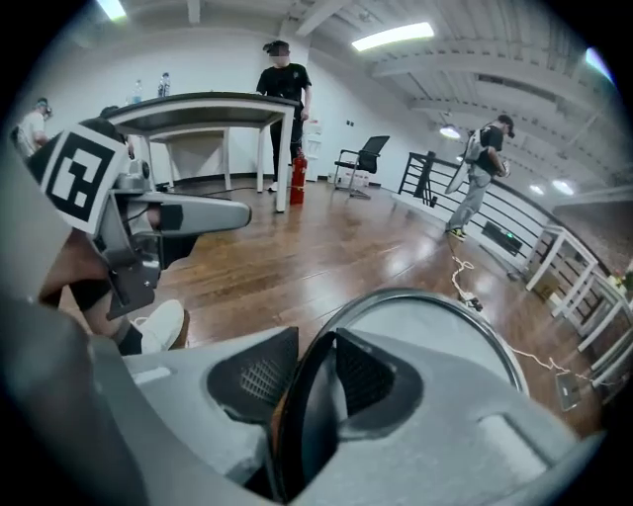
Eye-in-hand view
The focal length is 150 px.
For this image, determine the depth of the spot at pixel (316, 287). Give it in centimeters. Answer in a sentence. The range from the camera to the spot at pixel (316, 287) is 51.8 cm.
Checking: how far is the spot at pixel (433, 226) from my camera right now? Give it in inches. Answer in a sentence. The distance from the camera to the spot at pixel (433, 226) is 60.6 in.
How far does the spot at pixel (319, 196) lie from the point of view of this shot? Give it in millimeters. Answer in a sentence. From the lens, the spot at pixel (319, 196) is about 1694 mm away.
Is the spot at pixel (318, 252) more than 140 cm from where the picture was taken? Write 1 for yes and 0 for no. 0
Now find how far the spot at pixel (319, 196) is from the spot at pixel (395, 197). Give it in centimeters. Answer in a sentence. The spot at pixel (395, 197) and the spot at pixel (319, 196) are 194.9 cm apart.
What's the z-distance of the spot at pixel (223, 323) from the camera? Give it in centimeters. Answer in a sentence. The range from the camera to the spot at pixel (223, 323) is 34.8 cm.
